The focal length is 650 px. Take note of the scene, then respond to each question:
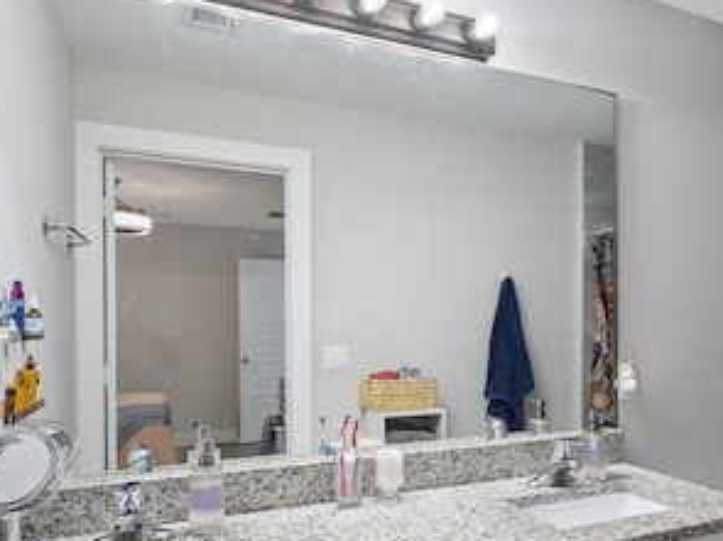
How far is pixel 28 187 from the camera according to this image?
1586mm

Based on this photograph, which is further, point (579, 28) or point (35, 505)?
point (579, 28)

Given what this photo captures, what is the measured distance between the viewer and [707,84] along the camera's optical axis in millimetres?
2069

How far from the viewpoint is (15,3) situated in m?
1.55

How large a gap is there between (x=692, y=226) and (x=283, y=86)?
1.34 metres

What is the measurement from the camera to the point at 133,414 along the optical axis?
5.16 ft

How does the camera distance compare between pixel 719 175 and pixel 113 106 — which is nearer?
pixel 113 106

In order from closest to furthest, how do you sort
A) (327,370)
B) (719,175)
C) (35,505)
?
(35,505), (327,370), (719,175)

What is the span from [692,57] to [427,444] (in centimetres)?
153

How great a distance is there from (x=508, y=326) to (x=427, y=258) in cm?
32

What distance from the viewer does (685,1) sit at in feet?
6.55

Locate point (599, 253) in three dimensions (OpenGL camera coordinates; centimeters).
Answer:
(74, 5, -192)

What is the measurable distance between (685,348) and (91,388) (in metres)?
1.68

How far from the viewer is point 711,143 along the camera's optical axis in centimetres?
206

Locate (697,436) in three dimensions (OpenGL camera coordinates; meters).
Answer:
(1.12, -0.55, -1.95)

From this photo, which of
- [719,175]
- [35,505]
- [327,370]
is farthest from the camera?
[719,175]

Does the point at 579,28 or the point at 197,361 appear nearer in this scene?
the point at 197,361

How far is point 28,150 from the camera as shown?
1.59 meters

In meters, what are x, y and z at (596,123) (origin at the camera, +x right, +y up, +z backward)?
(0.73, 0.45, -1.94)

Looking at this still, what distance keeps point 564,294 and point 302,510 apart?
976 millimetres

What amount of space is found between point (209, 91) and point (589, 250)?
1.12 m

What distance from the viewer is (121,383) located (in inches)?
62.1

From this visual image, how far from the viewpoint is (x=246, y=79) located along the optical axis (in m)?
1.69
